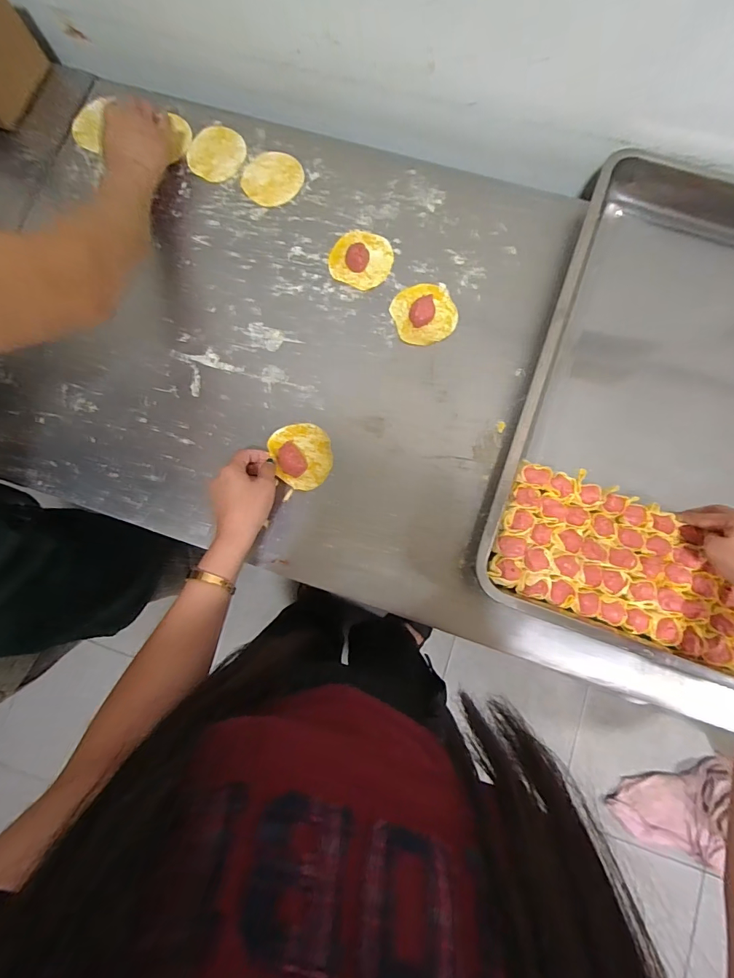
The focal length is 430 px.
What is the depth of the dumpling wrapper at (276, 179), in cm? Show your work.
Opposite edges: (239, 179), (305, 179)
Physical size ≈ 9.2 cm
Size in the image = 305 - 239 = 66 px
Distance from the camera = focal length * physical size / size in the image = 430 * 9.2 / 66 = 59.9 cm
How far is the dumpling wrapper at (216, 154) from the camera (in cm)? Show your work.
Opposite edges: (186, 154), (246, 154)
Physical size ≈ 8.6 cm
Size in the image = 246 - 186 = 60 px
Distance from the camera = focal length * physical size / size in the image = 430 * 8.6 / 60 = 61.6 cm
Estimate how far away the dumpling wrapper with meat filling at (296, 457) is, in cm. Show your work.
Opposite edges: (301, 423), (301, 492)
Physical size ≈ 8.5 cm
Size in the image = 492 - 423 = 69 px
Distance from the camera = focal length * physical size / size in the image = 430 * 8.5 / 69 = 53.0 cm
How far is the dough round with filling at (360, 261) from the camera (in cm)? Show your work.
Opposite edges: (327, 259), (394, 259)
Physical size ≈ 9.1 cm
Size in the image = 394 - 327 = 67 px
Distance from the camera = focal length * physical size / size in the image = 430 * 9.1 / 67 = 58.4 cm
